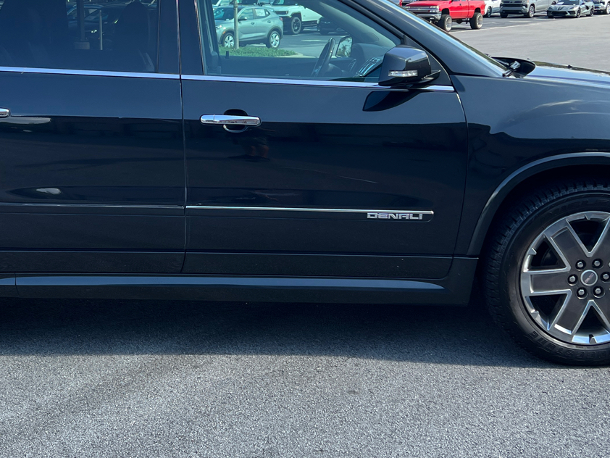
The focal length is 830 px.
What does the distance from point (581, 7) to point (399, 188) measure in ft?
192

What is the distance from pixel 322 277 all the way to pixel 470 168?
799 mm

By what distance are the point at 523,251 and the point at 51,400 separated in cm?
212

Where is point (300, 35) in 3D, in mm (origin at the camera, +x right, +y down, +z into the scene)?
(-20, -868, 3677)

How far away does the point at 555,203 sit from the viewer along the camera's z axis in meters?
3.73

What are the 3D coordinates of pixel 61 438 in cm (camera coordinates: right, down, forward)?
(-91, 79, 309)

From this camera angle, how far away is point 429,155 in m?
3.62

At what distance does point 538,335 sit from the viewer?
3.88 m

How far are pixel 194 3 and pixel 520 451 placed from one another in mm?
2228

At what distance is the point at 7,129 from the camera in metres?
3.44

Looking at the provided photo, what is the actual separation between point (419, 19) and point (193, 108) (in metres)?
1.18

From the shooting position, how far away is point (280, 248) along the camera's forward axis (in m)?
3.67

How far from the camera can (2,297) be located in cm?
374

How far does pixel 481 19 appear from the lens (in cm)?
4848

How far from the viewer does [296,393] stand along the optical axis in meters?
3.55

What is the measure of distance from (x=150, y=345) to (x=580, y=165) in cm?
213

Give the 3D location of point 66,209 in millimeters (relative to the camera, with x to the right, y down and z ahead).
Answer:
(-1046, -81, 3548)

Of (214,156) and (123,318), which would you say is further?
(123,318)

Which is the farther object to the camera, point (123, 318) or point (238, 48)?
point (123, 318)

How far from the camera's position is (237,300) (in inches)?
148
